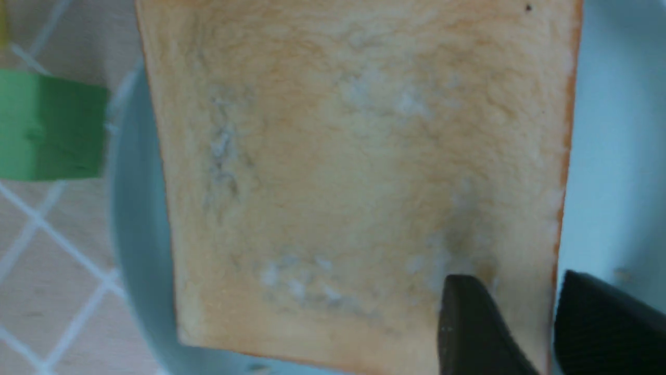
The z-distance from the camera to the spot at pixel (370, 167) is 11.4 centimeters.
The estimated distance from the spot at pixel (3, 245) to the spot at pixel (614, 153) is 23.1 centimeters.
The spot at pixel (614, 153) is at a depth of 15.0 centimeters.
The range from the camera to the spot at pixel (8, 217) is 19.2 centimeters.
